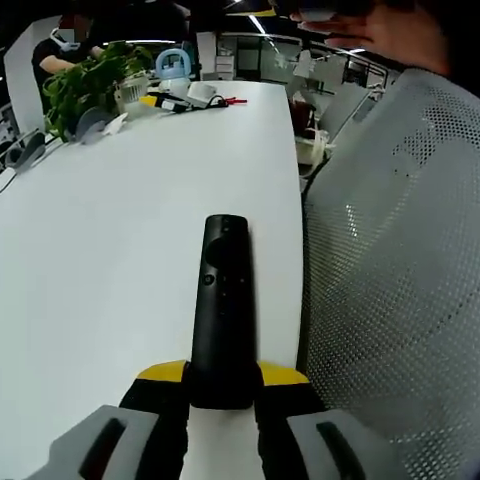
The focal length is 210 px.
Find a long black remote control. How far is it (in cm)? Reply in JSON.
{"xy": [223, 372], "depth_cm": 9.8}
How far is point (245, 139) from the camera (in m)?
0.320
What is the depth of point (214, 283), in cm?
13.0
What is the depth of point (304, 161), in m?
0.720
